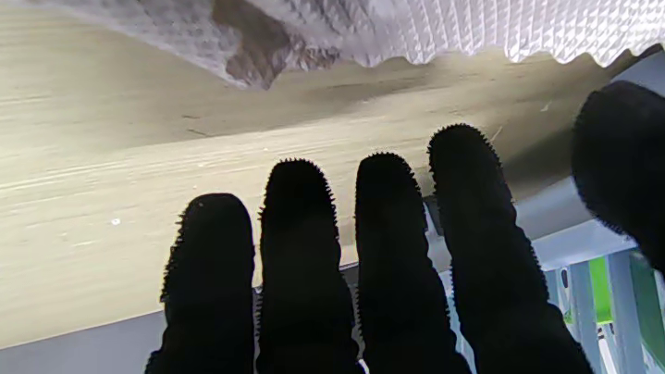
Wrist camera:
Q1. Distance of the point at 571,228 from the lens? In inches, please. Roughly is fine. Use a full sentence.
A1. Looking through the camera, the point at 571,228 is about 8in away.

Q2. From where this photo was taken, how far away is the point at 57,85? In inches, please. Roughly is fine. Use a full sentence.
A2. Seen from the camera, the point at 57,85 lies at a depth of 5in.

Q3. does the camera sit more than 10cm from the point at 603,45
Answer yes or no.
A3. Yes.

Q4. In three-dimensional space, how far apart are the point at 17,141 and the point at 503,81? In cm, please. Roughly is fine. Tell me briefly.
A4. Straight-line distance, the point at 17,141 to the point at 503,81: 15cm.

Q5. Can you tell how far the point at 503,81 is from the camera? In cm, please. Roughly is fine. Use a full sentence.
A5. The range from the camera to the point at 503,81 is 18cm.

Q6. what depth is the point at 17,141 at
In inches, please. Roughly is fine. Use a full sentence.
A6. Measured from the camera, the point at 17,141 is 6in away.

